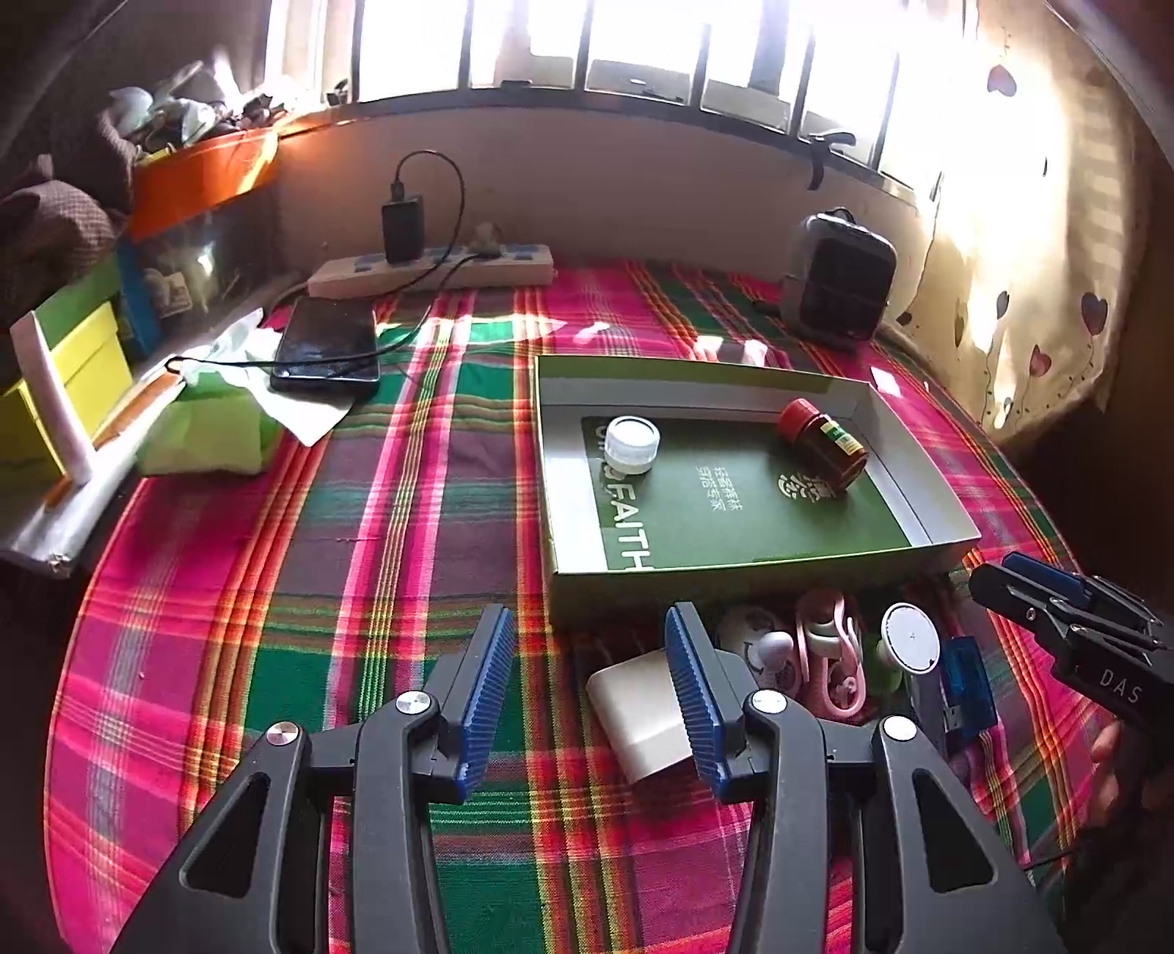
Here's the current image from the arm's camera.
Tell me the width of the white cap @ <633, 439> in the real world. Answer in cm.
2.7 cm
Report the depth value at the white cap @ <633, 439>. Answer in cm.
22.7 cm or so.
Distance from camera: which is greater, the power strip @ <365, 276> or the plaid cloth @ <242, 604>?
The power strip sits farther back.
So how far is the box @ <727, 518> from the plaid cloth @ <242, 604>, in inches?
Around 9.4 in, point to point.
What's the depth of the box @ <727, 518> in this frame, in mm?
I'd say 220 mm.
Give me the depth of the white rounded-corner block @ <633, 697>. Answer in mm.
Roughly 137 mm from the viewpoint.
